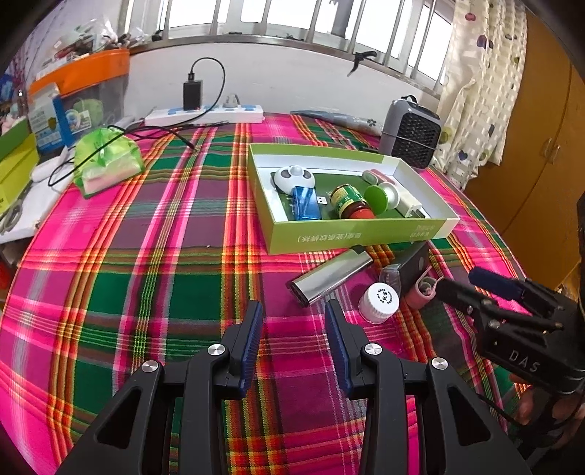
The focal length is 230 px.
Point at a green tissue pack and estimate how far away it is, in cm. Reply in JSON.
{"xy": [119, 162], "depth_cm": 19.5}
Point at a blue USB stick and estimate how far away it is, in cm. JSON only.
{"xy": [305, 206], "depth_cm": 20.3}
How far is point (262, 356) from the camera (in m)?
0.13
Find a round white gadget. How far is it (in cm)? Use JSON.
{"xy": [289, 177], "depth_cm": 23.1}
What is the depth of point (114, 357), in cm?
10.0
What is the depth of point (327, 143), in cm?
36.1
